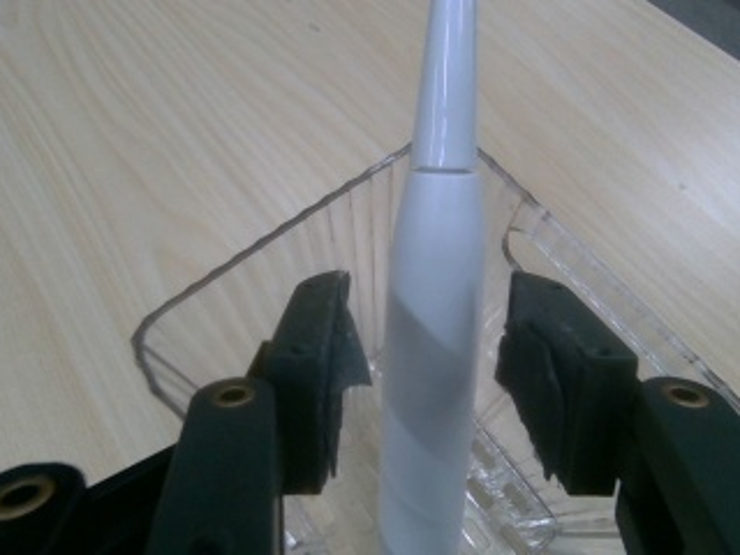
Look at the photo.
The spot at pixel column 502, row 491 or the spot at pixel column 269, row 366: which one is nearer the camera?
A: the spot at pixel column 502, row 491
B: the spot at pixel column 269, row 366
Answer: B
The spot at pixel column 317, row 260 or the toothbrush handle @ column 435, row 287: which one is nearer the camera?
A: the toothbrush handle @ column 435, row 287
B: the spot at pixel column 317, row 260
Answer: A
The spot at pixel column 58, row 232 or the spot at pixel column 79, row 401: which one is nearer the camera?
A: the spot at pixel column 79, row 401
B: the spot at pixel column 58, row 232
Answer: A
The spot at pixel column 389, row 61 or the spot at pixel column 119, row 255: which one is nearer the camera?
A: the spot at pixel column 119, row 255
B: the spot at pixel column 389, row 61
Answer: A
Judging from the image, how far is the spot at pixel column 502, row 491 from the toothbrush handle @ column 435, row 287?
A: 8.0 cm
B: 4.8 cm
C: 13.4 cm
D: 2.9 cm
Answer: C
